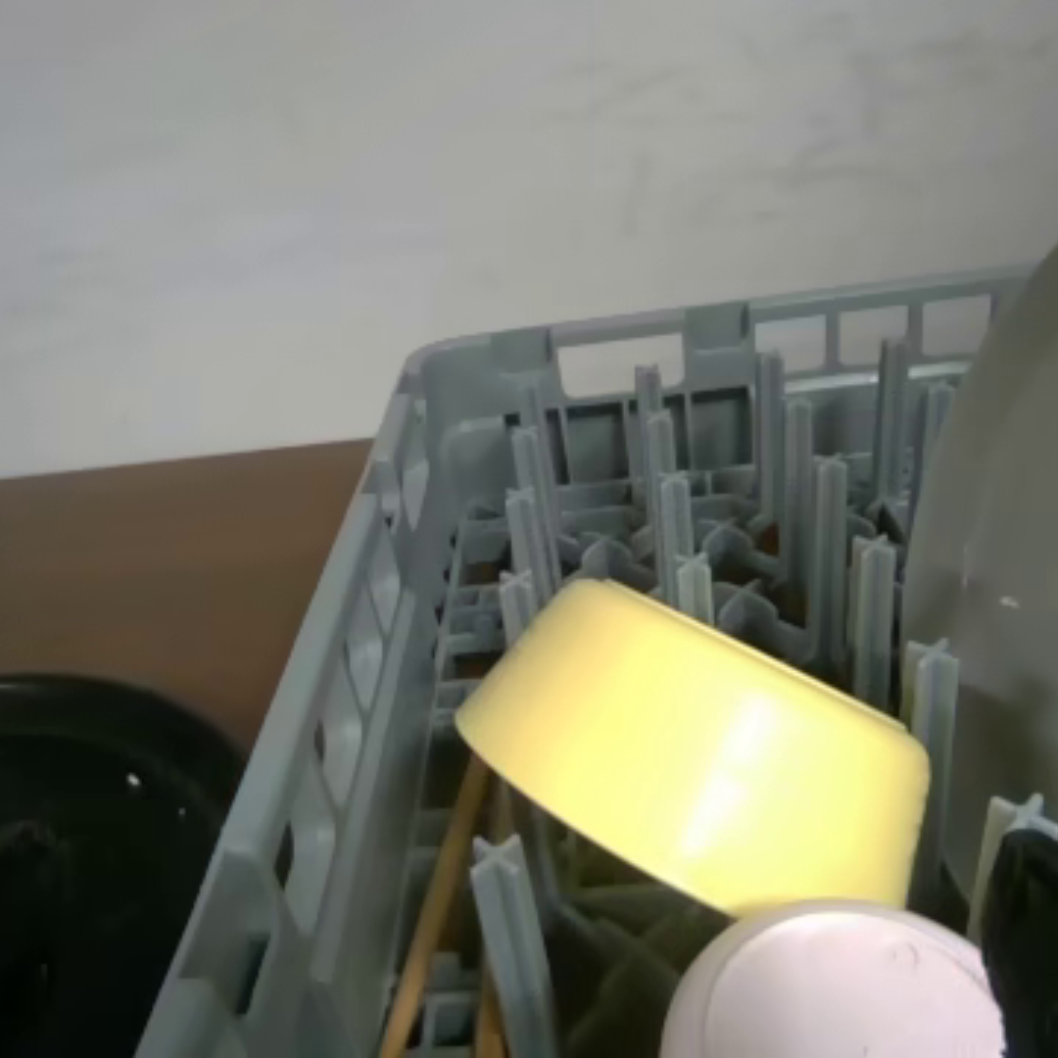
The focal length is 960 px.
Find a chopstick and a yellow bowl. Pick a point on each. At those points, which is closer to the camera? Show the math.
Chopstick: pixel (442, 912), depth: about 28.2 cm
Yellow bowl: pixel (721, 768), depth: about 19.0 cm
Comparison: 19.0 < 28.2
Answer: yellow bowl
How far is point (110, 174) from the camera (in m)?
0.57
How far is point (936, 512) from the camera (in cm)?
30.9
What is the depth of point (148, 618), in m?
0.48
